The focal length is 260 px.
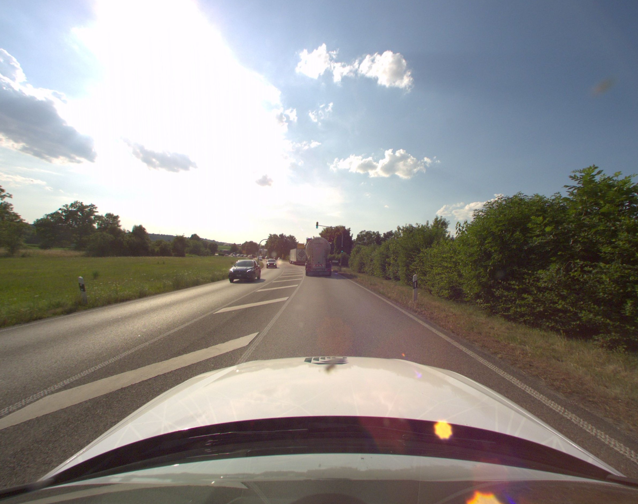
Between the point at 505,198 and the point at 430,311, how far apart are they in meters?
4.11

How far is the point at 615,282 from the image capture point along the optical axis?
465 cm

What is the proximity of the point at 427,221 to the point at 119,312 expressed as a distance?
23560mm

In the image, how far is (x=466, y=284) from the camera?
812 centimetres

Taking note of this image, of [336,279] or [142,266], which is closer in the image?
[336,279]

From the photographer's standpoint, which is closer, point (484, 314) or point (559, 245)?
point (559, 245)

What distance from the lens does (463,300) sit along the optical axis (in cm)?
931

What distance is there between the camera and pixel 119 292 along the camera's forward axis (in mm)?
10346

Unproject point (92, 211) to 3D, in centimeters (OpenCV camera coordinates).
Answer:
(-6524, -1149, 7622)

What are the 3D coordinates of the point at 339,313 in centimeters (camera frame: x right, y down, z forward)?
(59, 175, 741)

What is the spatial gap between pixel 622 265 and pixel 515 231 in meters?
2.23

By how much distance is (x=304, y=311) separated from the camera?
7.72m

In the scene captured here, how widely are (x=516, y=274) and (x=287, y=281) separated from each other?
14.8 meters

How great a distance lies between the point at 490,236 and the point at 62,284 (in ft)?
61.9

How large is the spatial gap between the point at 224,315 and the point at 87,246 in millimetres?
70938

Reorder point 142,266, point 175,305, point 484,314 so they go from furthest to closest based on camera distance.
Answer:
point 142,266 > point 175,305 > point 484,314

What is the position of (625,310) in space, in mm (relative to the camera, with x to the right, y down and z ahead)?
(5187, 988, 4321)

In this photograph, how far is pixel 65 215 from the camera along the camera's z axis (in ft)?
237

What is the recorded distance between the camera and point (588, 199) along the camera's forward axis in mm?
5224

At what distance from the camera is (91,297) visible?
8.79m

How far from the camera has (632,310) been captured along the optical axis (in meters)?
4.30

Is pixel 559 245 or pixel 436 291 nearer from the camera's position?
pixel 559 245

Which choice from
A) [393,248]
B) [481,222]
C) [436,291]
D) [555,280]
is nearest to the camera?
[555,280]
